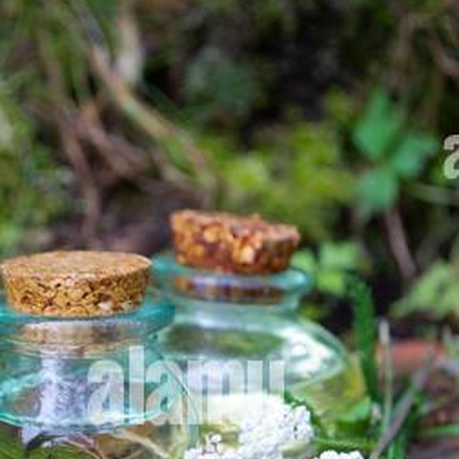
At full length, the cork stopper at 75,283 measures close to 3.1 centimetres.
